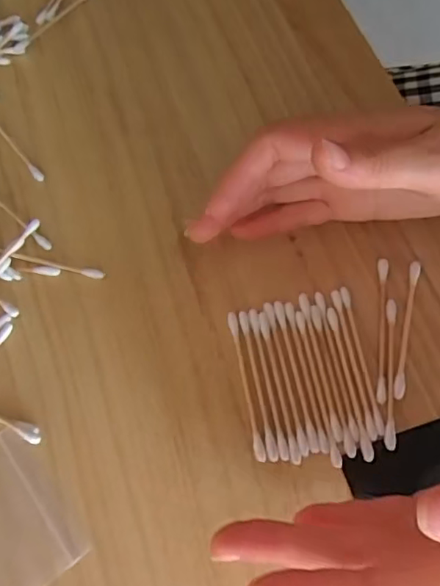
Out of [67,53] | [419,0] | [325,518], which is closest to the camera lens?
[325,518]

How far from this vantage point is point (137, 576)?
25.4 cm

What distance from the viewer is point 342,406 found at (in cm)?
27.5

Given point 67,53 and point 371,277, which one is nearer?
point 371,277

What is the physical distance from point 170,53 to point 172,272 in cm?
14.7

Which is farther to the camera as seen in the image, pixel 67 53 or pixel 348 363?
pixel 67 53

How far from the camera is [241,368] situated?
27.7cm

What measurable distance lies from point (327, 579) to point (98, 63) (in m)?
0.298

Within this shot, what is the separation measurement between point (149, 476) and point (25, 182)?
6.73 inches

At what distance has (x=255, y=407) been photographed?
0.893 ft

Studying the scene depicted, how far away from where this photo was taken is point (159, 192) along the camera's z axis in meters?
0.305

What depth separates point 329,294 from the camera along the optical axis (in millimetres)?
289

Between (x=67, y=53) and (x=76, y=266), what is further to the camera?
(x=67, y=53)

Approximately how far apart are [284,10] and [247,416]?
25.9cm

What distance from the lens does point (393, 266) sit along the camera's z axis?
0.294 m

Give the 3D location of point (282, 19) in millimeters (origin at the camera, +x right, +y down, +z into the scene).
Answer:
(42, -181, 343)

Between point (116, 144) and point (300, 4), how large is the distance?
15.9 cm

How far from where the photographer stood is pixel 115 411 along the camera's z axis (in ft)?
0.887

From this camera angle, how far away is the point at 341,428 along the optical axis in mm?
272

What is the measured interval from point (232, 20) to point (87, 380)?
0.248 metres

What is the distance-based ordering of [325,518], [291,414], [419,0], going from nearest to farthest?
[325,518] < [291,414] < [419,0]

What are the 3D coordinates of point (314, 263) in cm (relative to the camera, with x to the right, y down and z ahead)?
(5.0, -1.6, 29.4)

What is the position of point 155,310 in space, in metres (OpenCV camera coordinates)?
(-0.034, 0.009, 0.284)
